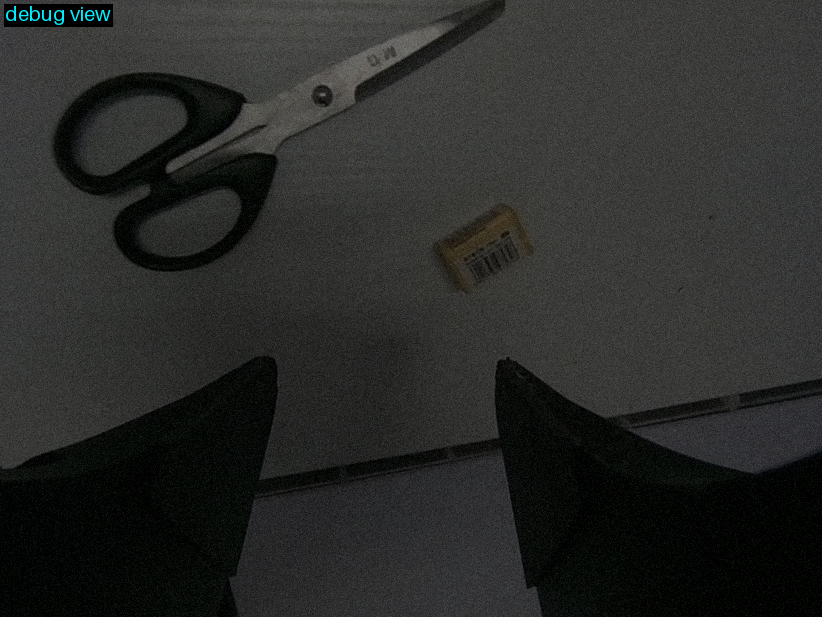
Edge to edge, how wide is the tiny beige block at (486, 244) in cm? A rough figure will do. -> 3
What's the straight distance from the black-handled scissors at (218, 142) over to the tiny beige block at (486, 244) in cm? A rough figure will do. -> 10
